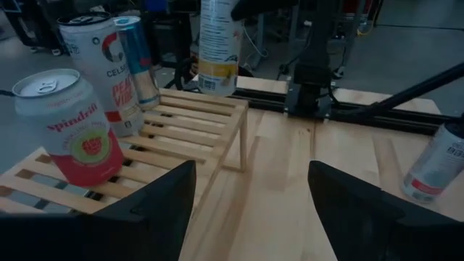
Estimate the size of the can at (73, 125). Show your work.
Physical size ~ 12.6 cm
Opposite edges: (36, 74), (110, 177)
Apparent size = sqrt((110 - 36)**2 + (177 - 74)**2) = 127 px
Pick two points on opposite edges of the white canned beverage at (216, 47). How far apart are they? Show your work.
Physical size ~ 5.5 cm
Opposite edges: (199, 47), (240, 48)
Apparent size = sqrt((240 - 199)**2 + (48 - 47)**2) = 41 px
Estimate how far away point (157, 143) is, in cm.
32.4
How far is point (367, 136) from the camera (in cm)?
57.8
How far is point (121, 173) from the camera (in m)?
0.282
